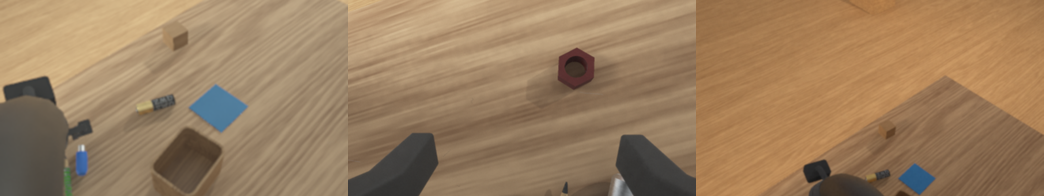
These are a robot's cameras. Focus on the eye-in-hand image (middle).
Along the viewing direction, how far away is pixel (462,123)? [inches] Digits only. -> 5.1
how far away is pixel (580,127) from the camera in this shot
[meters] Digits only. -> 0.119
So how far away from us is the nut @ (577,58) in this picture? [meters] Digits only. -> 0.119
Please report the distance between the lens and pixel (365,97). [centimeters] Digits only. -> 14.5
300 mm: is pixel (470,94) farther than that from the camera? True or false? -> false
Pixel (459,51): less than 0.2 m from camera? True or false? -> true
